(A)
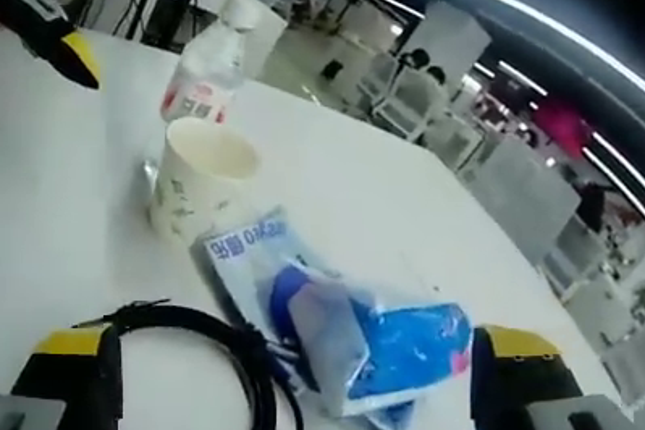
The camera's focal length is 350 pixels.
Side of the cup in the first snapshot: left.
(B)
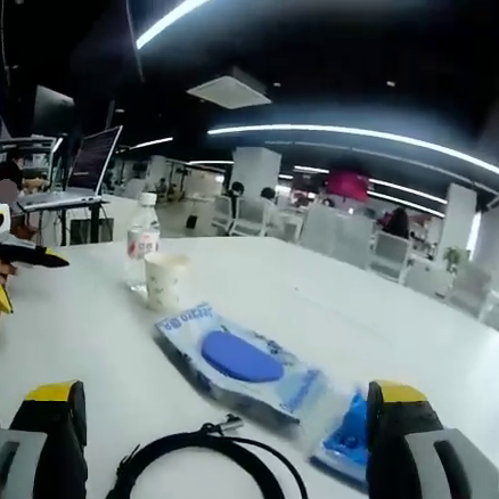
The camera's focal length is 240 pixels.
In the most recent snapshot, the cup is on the left.
